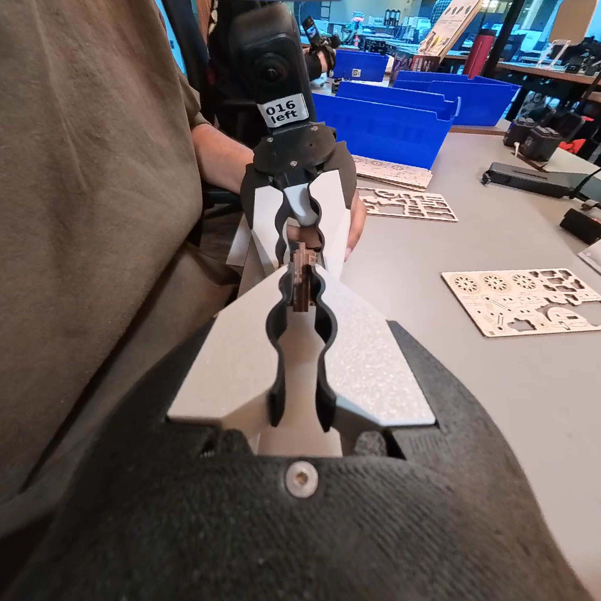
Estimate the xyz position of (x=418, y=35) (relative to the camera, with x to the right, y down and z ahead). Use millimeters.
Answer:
(1937, -4333, 4294)

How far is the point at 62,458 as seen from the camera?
13.8 centimetres

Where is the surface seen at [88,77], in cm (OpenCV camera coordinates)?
(-12.2, -12.8, 15.4)

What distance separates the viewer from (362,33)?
14.899ft

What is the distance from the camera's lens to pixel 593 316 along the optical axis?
0.280 metres

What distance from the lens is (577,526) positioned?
162 mm

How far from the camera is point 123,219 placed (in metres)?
0.162

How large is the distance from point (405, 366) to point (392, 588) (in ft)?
0.153

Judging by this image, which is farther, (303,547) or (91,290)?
(91,290)

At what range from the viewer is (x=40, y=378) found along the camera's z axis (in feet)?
0.373

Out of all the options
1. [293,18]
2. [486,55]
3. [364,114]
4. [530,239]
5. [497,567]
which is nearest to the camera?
[497,567]

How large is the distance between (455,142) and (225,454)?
888 millimetres

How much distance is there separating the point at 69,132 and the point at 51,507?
0.611 ft

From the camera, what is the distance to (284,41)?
16.2cm

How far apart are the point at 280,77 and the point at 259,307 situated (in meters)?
0.181

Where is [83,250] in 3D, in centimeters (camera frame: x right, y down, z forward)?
(-10.7, -2.5, 13.5)

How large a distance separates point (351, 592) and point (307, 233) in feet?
0.786

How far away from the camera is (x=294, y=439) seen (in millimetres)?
187

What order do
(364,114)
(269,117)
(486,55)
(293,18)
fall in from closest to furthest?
(293,18) < (269,117) < (364,114) < (486,55)

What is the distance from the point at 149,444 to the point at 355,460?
0.142ft

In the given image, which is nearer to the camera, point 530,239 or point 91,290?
point 91,290

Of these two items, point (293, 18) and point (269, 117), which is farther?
point (269, 117)

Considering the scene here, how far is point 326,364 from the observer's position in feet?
0.256
